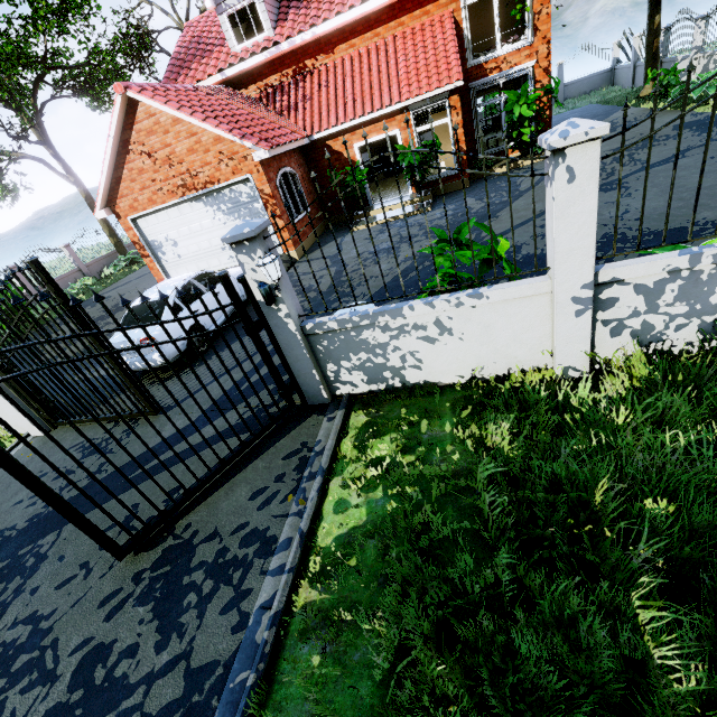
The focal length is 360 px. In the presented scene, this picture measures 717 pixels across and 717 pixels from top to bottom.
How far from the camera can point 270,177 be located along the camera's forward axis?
1120cm

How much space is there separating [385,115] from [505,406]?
12.5m

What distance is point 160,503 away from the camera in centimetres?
455

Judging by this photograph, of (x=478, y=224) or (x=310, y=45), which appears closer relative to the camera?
(x=478, y=224)

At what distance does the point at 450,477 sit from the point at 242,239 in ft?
11.0

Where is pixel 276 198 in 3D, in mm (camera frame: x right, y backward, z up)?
(-2607, -11352, 5055)

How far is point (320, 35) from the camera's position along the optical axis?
13.2 m

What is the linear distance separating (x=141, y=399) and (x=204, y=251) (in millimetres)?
8414

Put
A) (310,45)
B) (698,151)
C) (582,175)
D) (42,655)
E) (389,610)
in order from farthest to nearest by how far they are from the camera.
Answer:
(310,45)
(698,151)
(42,655)
(582,175)
(389,610)

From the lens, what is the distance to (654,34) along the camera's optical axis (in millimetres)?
16219

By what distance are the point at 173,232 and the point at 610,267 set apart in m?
13.4

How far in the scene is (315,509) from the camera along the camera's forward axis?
3789 millimetres

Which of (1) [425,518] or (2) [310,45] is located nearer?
(1) [425,518]

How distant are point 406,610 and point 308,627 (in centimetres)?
85

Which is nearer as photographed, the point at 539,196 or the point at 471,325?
the point at 471,325

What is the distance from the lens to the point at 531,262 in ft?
22.7

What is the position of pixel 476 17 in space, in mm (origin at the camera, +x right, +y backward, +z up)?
(5087, -15430, 14682)

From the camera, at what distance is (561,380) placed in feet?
14.0

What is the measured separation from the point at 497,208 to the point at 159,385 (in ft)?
32.4

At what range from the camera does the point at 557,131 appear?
9.70 ft

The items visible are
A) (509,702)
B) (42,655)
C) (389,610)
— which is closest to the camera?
(509,702)

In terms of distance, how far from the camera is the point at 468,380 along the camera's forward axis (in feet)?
15.4

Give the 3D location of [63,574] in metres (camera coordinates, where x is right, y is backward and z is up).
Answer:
(-3.36, -4.08, -2.46)
